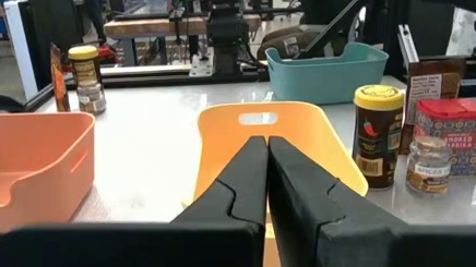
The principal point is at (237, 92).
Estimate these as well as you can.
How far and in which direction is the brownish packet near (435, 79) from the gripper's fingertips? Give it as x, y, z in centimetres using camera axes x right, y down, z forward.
(22.7, -3.6, 31.1)
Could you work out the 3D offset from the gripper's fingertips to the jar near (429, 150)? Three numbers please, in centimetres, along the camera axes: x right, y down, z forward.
(18.7, 4.1, 25.0)
